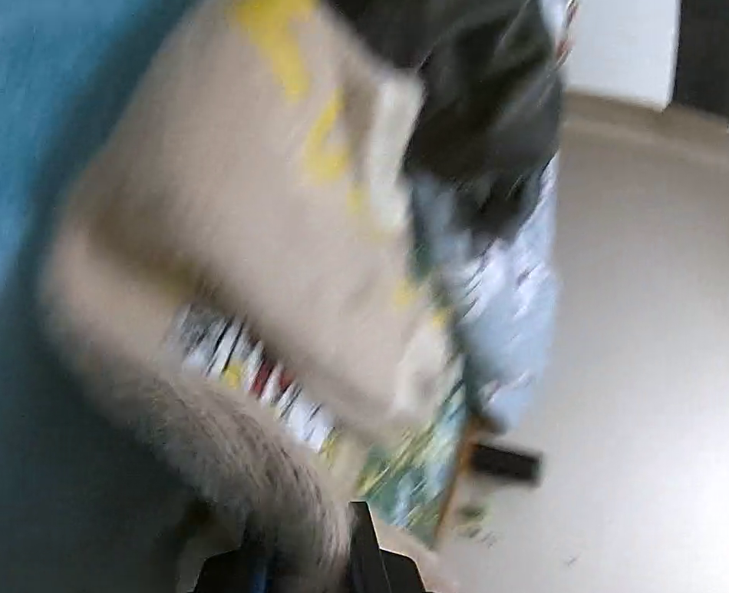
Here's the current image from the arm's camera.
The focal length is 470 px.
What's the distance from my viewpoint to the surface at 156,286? Approximately 4.5 inches.
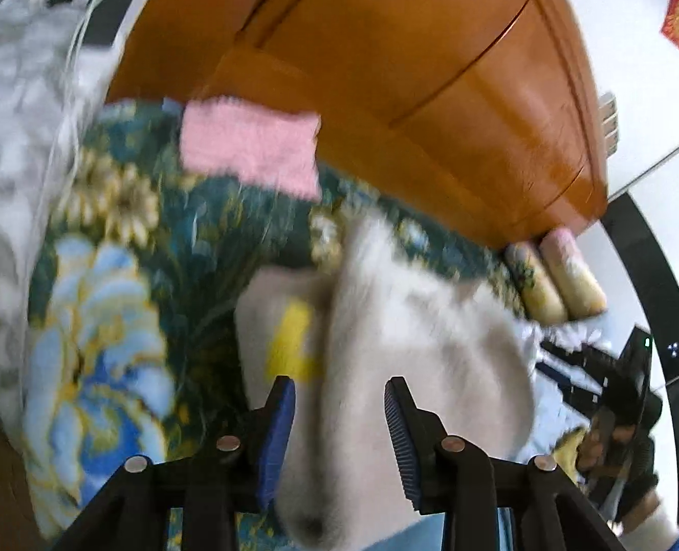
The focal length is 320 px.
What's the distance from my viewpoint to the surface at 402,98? Approximately 16.6 inches.
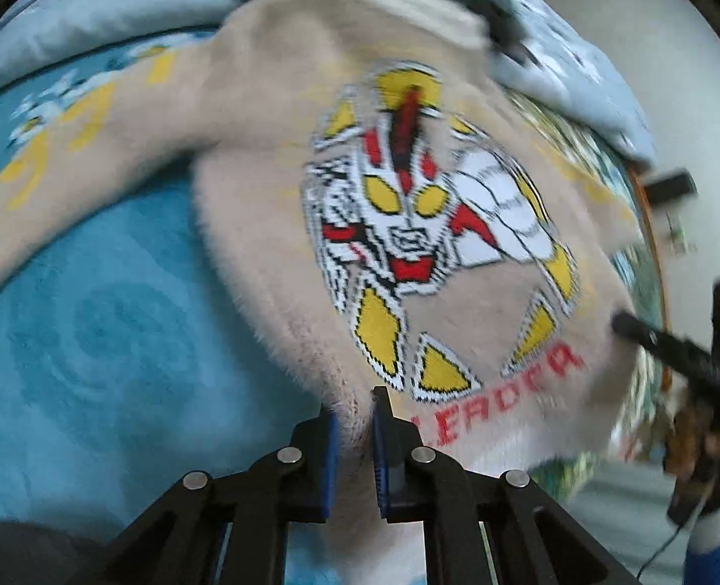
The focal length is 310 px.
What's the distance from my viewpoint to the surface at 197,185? Approximately 5.7 inches.
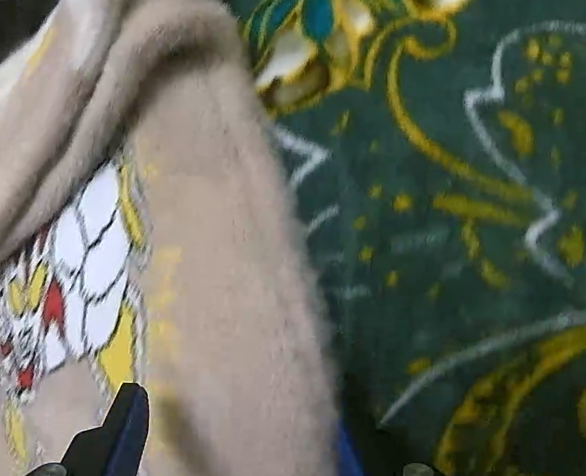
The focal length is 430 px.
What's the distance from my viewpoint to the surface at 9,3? Approximately 9.4 inches.
